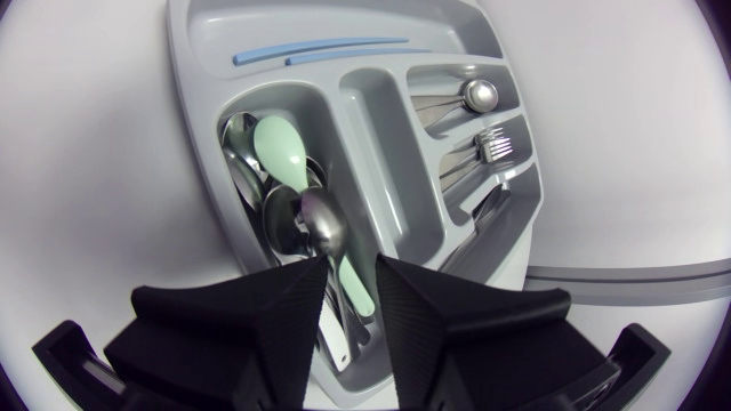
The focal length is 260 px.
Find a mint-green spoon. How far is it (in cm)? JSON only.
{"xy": [286, 148], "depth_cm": 13.0}
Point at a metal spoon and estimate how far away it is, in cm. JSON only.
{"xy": [314, 223], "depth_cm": 13.2}
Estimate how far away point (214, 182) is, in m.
0.101
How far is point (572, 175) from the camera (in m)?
0.454
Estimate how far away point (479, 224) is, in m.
0.264
